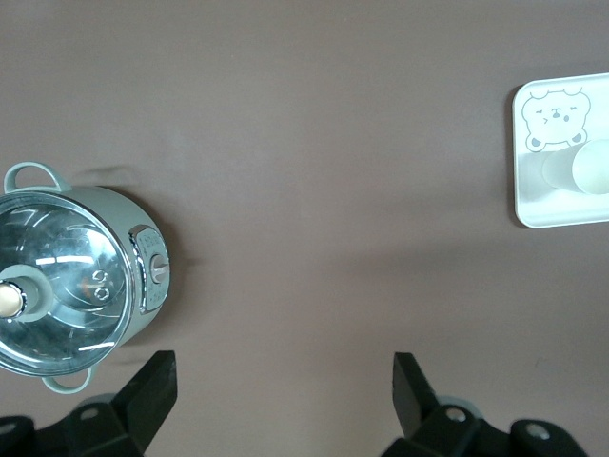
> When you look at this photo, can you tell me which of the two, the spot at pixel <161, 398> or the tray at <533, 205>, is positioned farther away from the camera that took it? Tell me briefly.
The tray at <533, 205>.
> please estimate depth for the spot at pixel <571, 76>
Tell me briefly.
Roughly 55.2 cm.
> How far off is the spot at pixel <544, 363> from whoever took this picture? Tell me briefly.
The depth is 61.0 cm.
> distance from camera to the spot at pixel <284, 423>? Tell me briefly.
Close to 62.9 cm.
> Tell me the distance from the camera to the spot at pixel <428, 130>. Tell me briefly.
Depth: 56.4 cm.
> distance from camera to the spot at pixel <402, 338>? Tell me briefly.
That's 60.7 cm.
